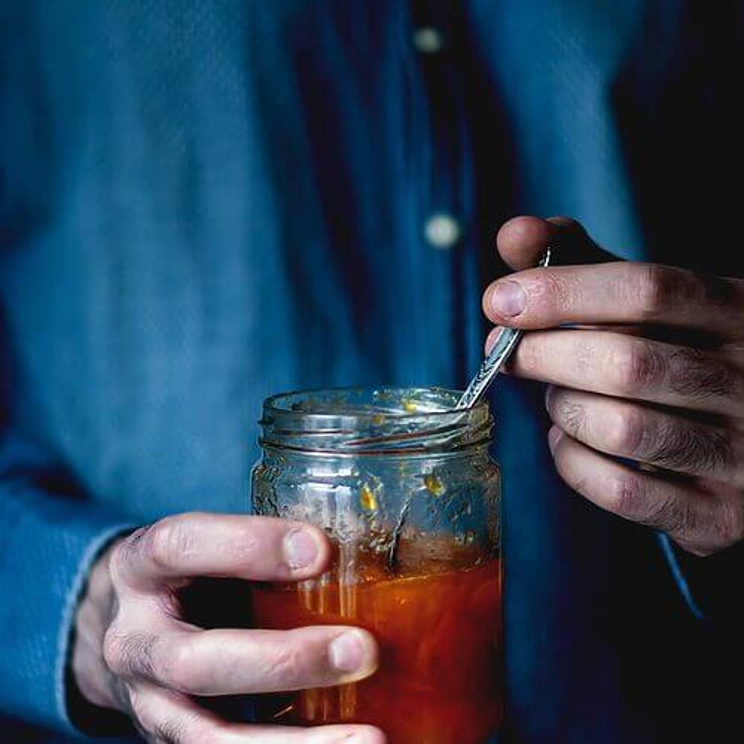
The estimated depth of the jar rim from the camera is 42 centimeters.
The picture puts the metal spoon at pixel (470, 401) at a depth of 44 centimeters.
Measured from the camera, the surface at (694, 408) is 47 centimeters away.
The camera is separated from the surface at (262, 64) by 58 centimeters.
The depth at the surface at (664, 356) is 45 centimeters.
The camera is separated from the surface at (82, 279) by 59 centimeters.
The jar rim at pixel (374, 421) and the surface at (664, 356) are 10 centimeters apart.
